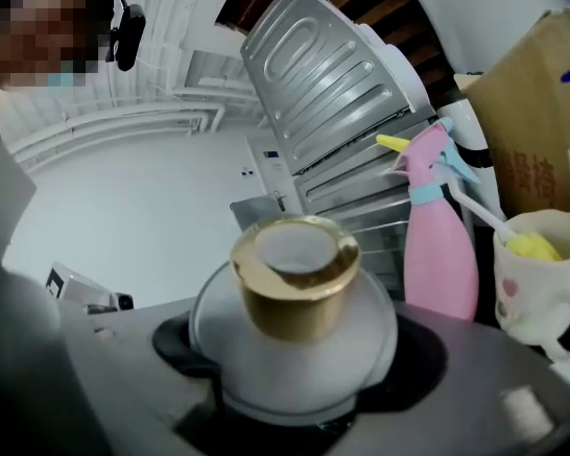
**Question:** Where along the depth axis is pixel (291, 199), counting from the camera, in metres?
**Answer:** 2.505 metres.

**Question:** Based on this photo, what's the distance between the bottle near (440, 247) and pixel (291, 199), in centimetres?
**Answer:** 244.7 centimetres.

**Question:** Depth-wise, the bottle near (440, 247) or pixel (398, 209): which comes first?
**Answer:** The bottle near (440, 247).

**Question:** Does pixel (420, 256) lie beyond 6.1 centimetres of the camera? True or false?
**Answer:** True.

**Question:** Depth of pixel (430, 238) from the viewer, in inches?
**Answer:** 4.5 inches.

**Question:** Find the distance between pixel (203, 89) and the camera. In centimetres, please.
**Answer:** 122.8 centimetres.

